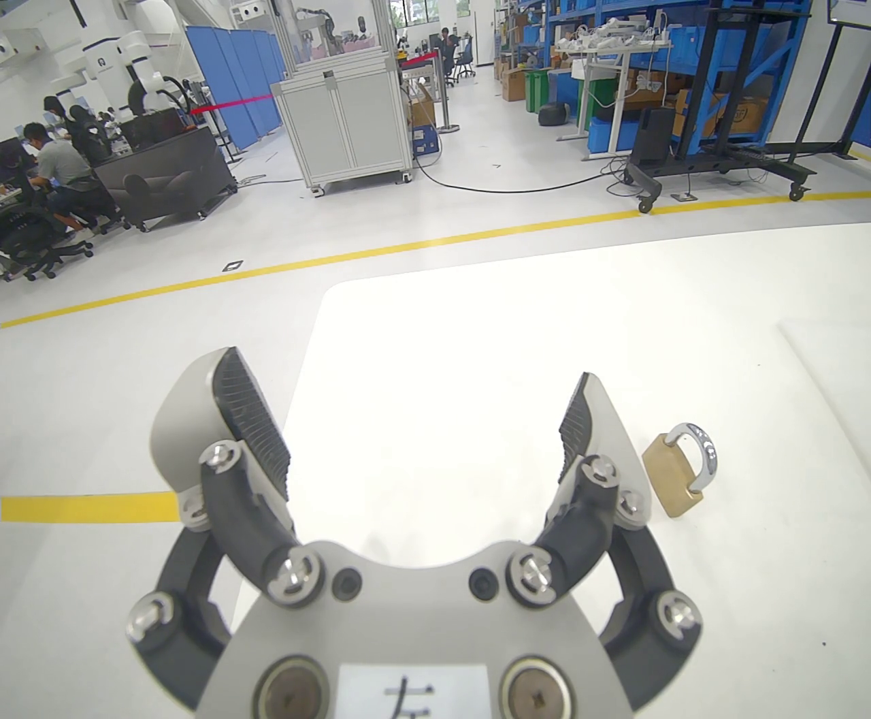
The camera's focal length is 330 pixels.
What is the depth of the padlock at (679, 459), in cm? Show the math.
Actual span ≈ 4.3 cm
Endpoints: (665, 433), (701, 499)
Apparent span = √((701 − 665)² + (499 − 433)²) = 75 px
Depth = focal length × actual span ÷ apparent span = 330 × 4.3 ÷ 75 = 18.9 cm
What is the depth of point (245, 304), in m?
1.85
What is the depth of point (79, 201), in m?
3.12
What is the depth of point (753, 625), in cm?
16.0
